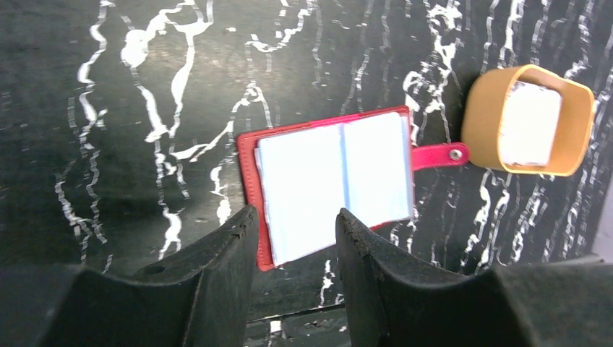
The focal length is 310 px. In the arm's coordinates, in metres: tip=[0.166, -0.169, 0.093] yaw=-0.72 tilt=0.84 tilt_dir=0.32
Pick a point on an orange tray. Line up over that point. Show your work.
Orange tray: at (480, 119)
Spot straight below the gripper: (242, 184)
Error right in the image ~ 0.226 m
Error up in the image ~ 0.045 m
Image right, in the arm's axes = (cos(yaw), sin(yaw)) = (cos(-0.72), sin(-0.72)) = (0.752, -0.659)
Image up, in the arm's axes = (-sin(yaw), cos(yaw)) = (0.659, 0.752)
Move = error right * image right + error up * image up = 0.226 * (0.752, -0.659) + 0.045 * (0.659, 0.752) = (0.200, -0.115) m
Target = tip + move = (0.166, -0.169) + (0.200, -0.115) = (0.366, -0.284) m
Distance to move = sqrt(0.200**2 + (-0.115)**2) = 0.231 m
Lined up already (within 0.02 m)? 0.231 >= 0.02, so no
